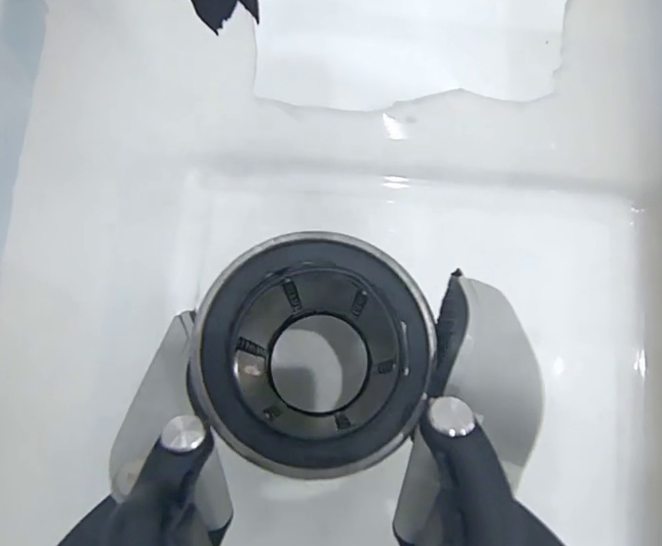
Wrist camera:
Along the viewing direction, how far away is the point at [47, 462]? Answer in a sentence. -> The z-distance from the camera to the point at [47, 462] is 15.0 centimetres.
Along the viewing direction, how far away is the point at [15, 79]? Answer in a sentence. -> The z-distance from the camera to the point at [15, 79] is 8.8 centimetres.
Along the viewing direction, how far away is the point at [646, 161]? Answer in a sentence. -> The z-distance from the camera to the point at [646, 161] is 15.5 centimetres.
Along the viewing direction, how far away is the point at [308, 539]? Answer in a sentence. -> The z-distance from the camera to the point at [308, 539] is 15.1 centimetres.
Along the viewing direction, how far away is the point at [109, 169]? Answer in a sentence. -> The z-distance from the camera to the point at [109, 169] is 16.6 centimetres.
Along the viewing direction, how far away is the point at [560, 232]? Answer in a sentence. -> The z-distance from the camera to the point at [560, 232] is 17.2 centimetres.
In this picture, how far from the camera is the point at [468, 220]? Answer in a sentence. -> The camera depth at the point at [468, 220] is 17.3 centimetres.
